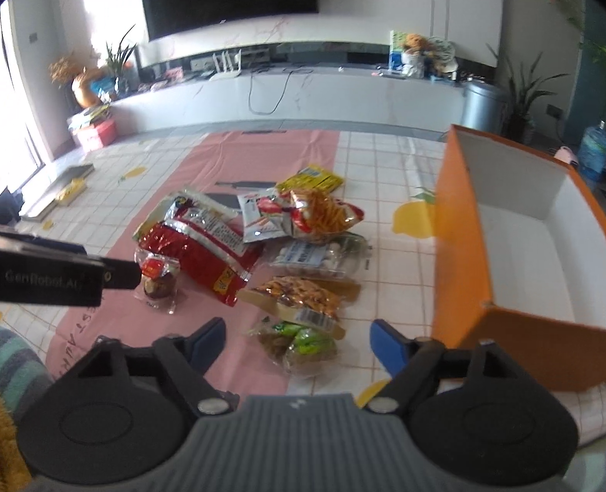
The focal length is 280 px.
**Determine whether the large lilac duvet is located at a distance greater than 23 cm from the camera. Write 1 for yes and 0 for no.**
no large lilac duvet in view

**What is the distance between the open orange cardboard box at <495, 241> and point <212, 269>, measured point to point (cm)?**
36.7

